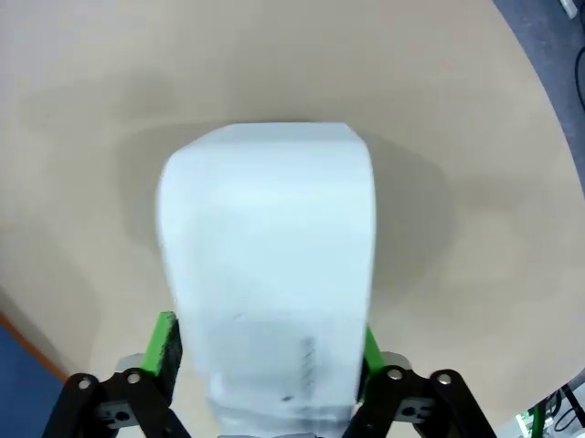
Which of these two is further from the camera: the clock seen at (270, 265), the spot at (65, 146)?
The spot at (65, 146).
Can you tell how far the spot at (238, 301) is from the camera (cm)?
Roughly 7.4cm.
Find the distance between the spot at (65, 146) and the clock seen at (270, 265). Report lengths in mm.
Roughly 137mm.
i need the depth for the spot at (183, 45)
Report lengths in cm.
Roughly 11.3cm.
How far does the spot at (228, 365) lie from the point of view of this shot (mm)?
Roughly 82mm.
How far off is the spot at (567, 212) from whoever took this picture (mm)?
Roughly 123mm.
